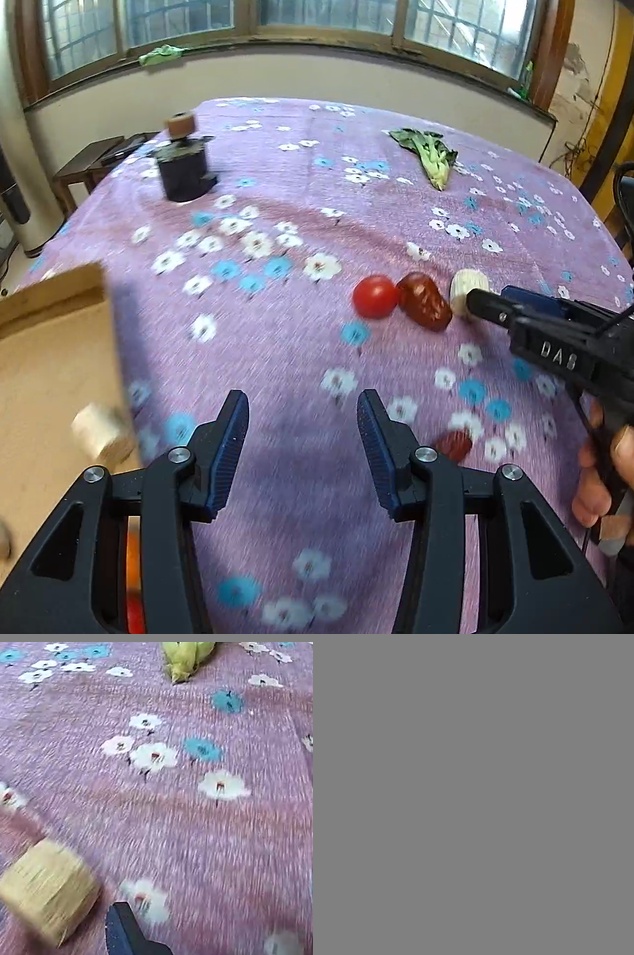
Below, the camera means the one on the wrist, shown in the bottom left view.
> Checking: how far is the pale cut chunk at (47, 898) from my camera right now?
Around 4.8 in.
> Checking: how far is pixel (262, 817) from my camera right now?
Around 7.3 in.
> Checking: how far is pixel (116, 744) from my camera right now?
Around 8.7 in.
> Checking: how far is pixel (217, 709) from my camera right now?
Around 9.7 in.
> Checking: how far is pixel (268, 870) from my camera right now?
Around 6.5 in.
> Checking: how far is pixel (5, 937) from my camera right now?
Around 5.5 in.
